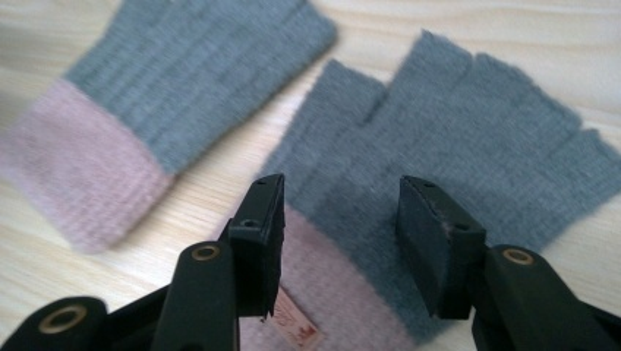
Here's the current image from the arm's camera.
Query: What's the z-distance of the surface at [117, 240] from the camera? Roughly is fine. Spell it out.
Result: fifteen centimetres
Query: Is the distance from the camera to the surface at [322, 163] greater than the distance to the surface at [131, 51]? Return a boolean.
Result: false
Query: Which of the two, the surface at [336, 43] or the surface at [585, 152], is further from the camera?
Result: the surface at [336, 43]
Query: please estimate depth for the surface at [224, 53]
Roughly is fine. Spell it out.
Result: fifteen centimetres
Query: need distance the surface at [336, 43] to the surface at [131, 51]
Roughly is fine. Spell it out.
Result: ten centimetres
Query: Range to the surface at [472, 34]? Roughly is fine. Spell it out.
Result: fourteen centimetres
